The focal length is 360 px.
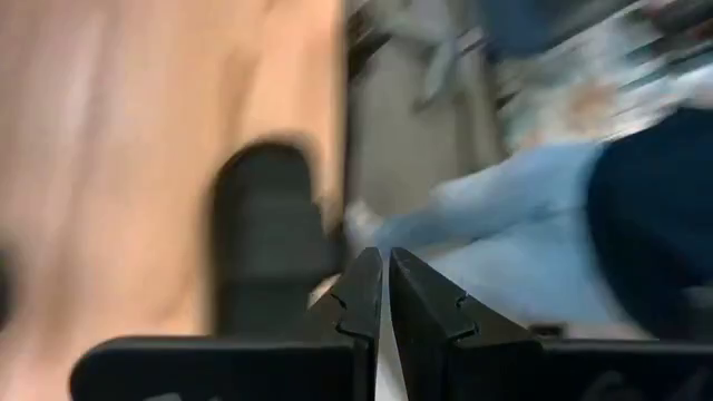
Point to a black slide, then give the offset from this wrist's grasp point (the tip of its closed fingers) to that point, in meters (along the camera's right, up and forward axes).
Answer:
[264,241], offset (-0.088, -0.012, 0.188)

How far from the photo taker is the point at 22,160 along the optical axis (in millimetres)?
239

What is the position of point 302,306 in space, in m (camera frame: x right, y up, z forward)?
(-0.045, -0.082, 0.288)

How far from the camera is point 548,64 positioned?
82.00 inches

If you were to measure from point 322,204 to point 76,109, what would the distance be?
213mm

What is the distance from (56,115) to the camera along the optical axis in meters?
0.255

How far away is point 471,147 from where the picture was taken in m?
1.994

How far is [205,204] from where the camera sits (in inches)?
12.35

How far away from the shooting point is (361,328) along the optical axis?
0.200 ft

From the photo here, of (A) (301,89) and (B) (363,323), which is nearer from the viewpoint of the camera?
(B) (363,323)

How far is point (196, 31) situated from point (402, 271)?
0.346 metres

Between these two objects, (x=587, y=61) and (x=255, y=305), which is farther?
(x=587, y=61)

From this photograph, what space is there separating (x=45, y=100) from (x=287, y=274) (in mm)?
213

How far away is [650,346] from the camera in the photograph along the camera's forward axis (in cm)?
3.6

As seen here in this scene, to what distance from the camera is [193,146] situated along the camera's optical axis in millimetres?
315

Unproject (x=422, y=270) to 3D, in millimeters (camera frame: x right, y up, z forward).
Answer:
(15, -16, 88)

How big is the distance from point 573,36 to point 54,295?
2321 millimetres

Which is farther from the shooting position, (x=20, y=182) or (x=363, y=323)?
(x=20, y=182)
